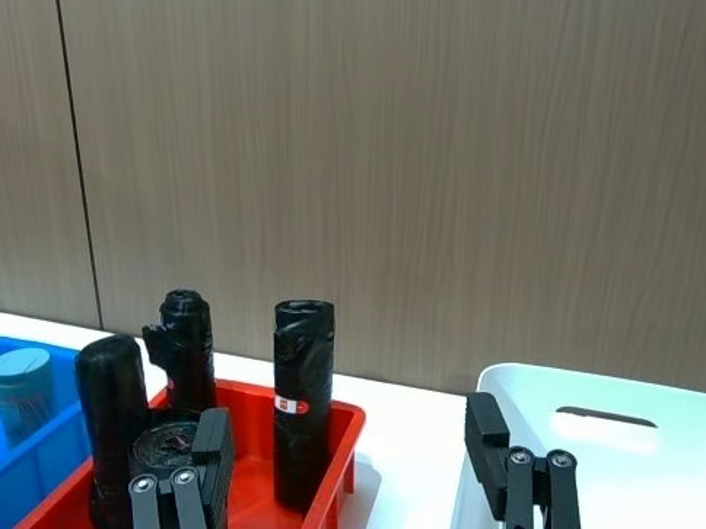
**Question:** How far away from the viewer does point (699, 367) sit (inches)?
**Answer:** That's 21.5 in.

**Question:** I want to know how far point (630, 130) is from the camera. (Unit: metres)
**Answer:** It's 0.493 m away.

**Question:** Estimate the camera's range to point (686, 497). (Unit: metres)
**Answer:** The depth is 0.441 m.

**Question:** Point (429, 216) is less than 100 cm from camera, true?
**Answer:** yes

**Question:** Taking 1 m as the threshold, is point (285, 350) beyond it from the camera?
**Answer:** no

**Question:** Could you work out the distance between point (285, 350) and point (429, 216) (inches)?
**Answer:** Straight line: 8.8 in.

